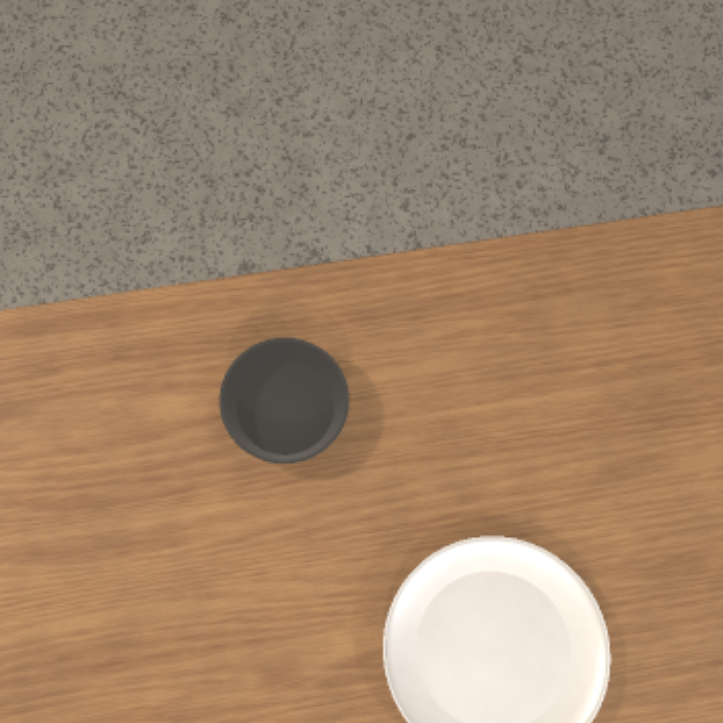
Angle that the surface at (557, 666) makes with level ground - 0 degrees
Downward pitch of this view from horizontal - 73 degrees
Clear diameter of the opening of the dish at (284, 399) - 3.8 inches
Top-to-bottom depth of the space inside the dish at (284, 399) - 1.0 inches
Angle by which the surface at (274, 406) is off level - 0 degrees
